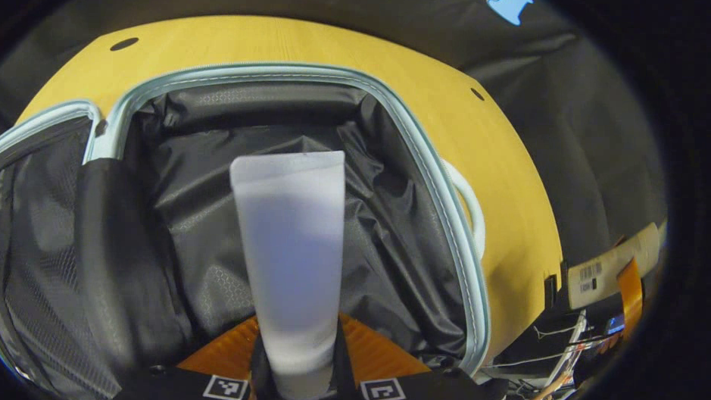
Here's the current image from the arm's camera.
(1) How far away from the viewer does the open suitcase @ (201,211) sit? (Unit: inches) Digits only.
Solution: 5.9
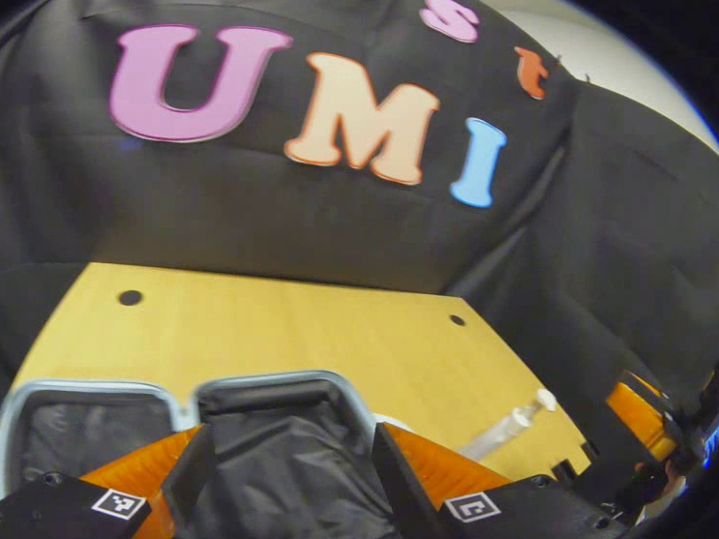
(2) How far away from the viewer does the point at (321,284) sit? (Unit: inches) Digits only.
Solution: 31.2
